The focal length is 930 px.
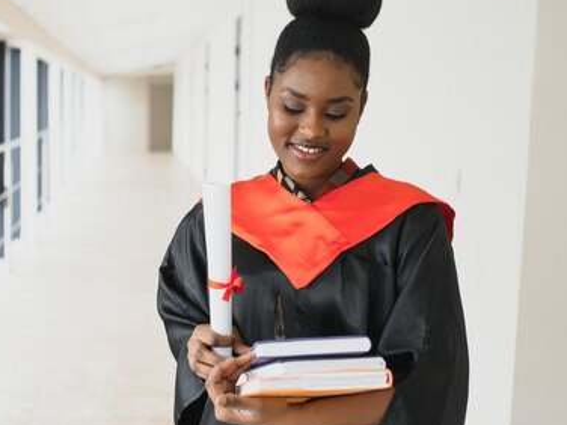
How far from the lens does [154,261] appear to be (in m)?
5.80

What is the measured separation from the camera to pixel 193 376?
120 centimetres

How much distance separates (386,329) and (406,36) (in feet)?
5.73

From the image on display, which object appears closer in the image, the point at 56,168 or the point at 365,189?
the point at 365,189

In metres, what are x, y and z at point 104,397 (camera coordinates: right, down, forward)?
(-0.62, 0.65, 3.21)

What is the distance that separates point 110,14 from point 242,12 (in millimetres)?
984

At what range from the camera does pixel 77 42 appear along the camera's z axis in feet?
28.4

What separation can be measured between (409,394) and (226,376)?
225mm

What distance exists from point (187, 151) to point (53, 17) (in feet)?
24.0

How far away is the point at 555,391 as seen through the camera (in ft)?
6.40

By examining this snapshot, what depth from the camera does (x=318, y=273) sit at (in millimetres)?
1144

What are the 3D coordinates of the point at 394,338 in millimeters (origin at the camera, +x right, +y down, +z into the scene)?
(132, 151, 1122)

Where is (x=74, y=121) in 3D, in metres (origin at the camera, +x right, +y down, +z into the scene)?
(-2.75, -1.20, 12.07)

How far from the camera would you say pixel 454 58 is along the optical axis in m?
2.27

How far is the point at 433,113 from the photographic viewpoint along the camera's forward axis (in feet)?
8.04

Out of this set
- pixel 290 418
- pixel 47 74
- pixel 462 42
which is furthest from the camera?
pixel 47 74

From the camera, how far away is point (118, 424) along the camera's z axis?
115 inches

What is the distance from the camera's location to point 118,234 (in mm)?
6819

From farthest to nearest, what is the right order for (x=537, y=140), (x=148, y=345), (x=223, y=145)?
(x=223, y=145) > (x=148, y=345) > (x=537, y=140)

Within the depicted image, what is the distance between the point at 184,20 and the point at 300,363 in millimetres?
7397

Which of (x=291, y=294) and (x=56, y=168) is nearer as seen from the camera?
(x=291, y=294)

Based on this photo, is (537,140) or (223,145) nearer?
(537,140)

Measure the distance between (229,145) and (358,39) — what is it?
20.8 feet
